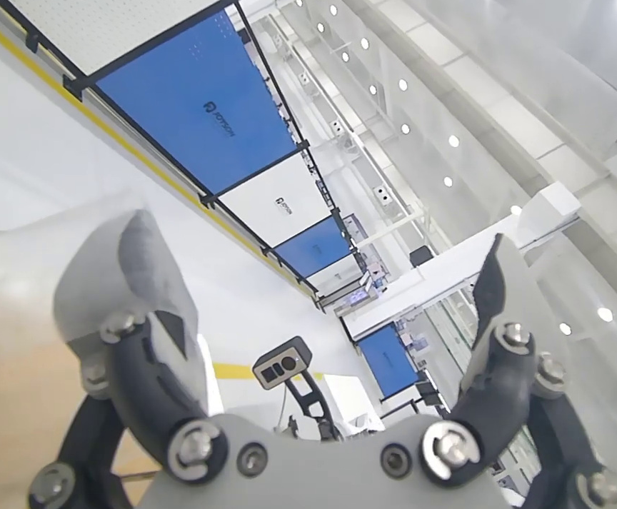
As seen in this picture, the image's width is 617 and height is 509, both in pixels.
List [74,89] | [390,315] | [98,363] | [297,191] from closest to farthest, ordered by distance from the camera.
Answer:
[98,363]
[74,89]
[297,191]
[390,315]

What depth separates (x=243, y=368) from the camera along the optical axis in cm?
241.1

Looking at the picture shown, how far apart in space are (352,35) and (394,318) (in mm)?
5990

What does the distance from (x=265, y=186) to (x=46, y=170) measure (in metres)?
1.966

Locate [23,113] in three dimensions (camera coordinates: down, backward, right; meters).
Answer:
(-0.659, -1.540, -1.351)

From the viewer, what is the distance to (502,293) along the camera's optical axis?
3.90 inches

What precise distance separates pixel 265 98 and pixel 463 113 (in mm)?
4612

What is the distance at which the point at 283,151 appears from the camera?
9.997ft

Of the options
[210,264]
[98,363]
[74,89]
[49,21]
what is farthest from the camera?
[210,264]

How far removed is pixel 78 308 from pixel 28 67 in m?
2.365

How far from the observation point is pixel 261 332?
3.042 meters

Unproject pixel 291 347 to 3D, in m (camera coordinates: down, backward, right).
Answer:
(0.111, -0.422, -0.020)

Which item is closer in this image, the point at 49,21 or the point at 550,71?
the point at 49,21

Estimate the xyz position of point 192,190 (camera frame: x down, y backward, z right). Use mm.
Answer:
(-583, -3083, -1050)

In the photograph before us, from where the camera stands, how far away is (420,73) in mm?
6022

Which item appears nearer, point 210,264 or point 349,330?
point 210,264

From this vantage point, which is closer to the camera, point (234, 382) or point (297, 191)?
point (234, 382)

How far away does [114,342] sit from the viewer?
0.079m

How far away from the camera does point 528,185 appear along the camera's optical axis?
5.212 metres

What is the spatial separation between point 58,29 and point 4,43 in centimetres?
27.8

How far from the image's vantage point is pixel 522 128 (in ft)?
16.099

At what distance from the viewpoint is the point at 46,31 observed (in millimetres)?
1717

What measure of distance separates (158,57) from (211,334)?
177.9 centimetres
